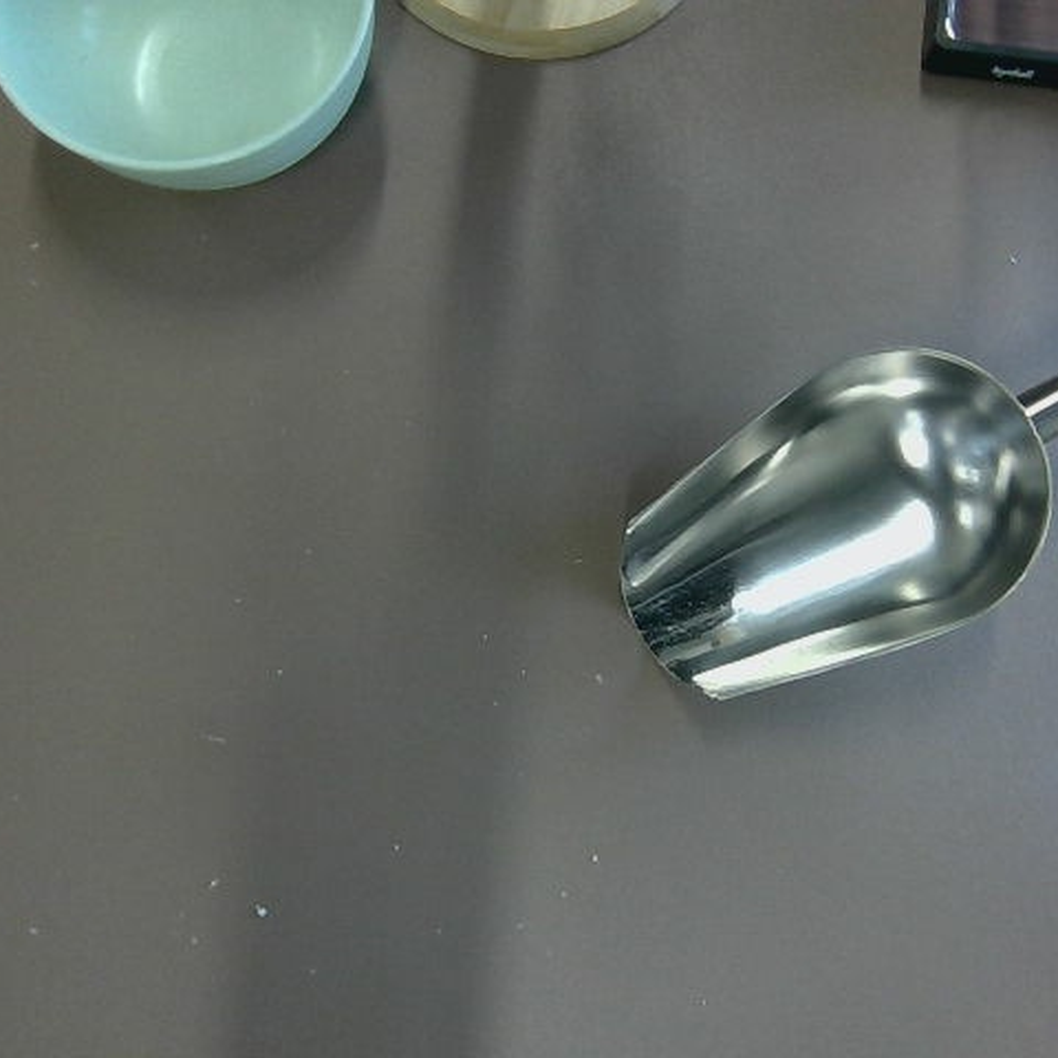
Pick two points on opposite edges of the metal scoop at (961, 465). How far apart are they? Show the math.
Actual size ≈ 8.8 cm
Edges: (925, 348), (1002, 599)
Apparent size = √((1002 - 925)² + (599 - 348)²) = 263 px
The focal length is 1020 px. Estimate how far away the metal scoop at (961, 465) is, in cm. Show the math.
Depth = focal length · actual size / apparent size = 1020 · 8.8 / 263 = 34.1 cm
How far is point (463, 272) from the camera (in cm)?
38.8
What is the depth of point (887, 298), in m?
0.389
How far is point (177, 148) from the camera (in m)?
0.381
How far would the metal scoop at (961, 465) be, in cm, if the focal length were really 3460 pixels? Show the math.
Depth = focal length · actual size / apparent size = 3460 · 8.8 / 263 = 115.8 cm
